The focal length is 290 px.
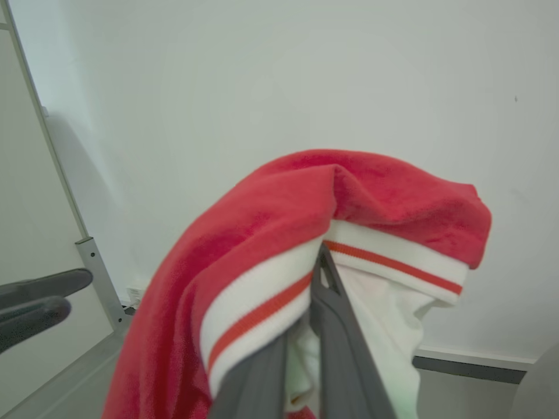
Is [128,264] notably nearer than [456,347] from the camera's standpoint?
No

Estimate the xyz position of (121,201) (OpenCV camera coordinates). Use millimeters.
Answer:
(-483, -24, 924)

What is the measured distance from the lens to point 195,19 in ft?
2.03

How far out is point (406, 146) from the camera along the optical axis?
50.9 cm

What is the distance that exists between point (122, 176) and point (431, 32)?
0.85 meters

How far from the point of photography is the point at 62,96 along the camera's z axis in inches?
34.68

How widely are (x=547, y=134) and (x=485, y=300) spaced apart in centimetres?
32.5

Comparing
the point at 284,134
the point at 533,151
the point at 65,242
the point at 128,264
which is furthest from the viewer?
the point at 128,264

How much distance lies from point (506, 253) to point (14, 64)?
1.11m

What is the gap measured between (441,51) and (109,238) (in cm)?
107.9

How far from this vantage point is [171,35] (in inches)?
25.79

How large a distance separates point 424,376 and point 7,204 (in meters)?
1.02

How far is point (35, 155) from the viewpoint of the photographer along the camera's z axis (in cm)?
72.6

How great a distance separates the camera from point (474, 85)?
17.07 inches

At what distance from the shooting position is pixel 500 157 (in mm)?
443

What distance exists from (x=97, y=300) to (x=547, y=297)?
108.1cm

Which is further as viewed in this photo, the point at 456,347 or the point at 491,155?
the point at 456,347

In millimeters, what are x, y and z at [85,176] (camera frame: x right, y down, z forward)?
(-613, -102, 964)

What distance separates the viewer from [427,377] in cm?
59.6

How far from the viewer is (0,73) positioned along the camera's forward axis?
0.66 meters

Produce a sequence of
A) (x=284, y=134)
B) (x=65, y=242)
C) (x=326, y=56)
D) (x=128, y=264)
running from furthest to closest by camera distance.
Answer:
(x=128, y=264)
(x=65, y=242)
(x=284, y=134)
(x=326, y=56)

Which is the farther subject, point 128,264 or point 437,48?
point 128,264

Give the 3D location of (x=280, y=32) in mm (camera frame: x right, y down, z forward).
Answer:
(2, -327, 549)
